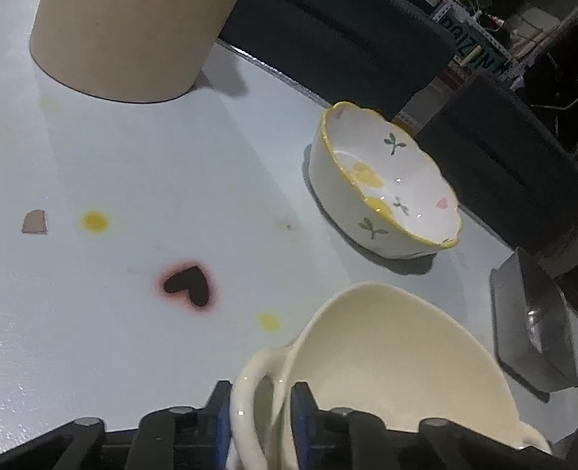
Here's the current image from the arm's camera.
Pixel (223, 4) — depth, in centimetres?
Roughly 27.0 cm.
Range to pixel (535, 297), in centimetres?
Roughly 42.8 cm.
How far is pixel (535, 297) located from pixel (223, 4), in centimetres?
Roughly 42.1 cm.
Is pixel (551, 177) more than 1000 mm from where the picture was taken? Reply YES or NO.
NO.
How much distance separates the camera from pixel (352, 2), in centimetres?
Roughly 67.0 cm.
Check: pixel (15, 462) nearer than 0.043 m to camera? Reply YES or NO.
NO.
